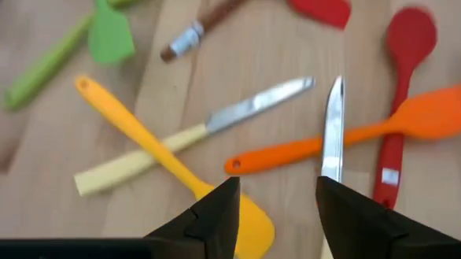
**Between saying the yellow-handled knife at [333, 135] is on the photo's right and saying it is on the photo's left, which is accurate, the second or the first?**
the first

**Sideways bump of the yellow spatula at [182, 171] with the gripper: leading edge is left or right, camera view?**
left

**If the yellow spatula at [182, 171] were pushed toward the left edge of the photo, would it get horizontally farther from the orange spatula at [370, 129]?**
yes

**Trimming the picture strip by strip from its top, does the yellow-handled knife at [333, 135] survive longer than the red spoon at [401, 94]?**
yes

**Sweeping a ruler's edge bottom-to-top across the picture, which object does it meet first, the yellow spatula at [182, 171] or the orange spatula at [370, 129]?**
the yellow spatula

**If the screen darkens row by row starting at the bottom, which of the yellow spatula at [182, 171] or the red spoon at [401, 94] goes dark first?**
the yellow spatula

